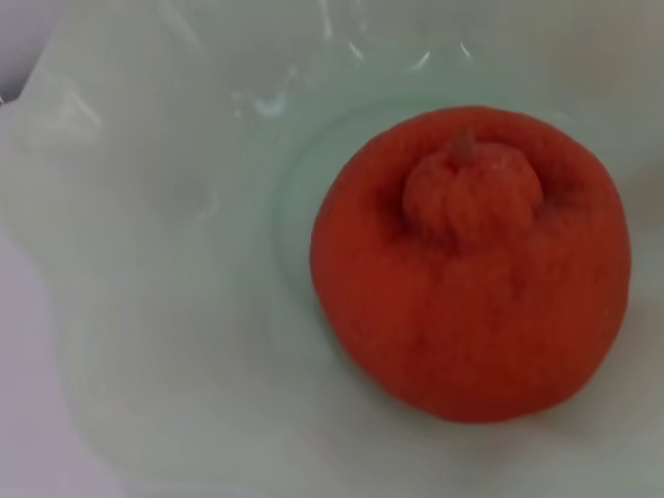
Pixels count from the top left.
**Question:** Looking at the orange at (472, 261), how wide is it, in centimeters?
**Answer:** Best guess: 8.2 cm.

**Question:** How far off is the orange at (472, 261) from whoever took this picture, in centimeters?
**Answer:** 19.0 cm or so.

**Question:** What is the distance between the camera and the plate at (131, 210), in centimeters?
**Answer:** 23.9 cm or so.

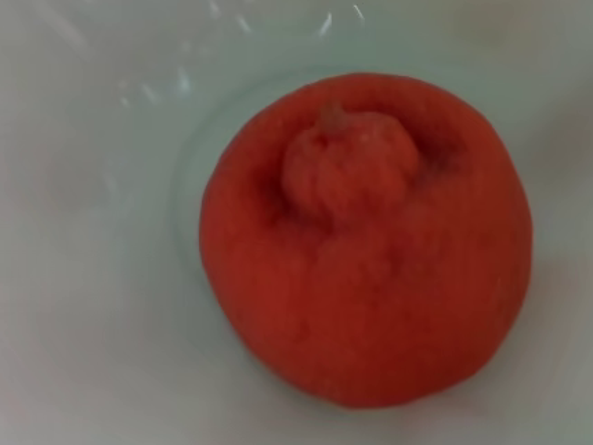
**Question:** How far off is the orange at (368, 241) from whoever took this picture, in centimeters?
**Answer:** 18.4 cm or so.

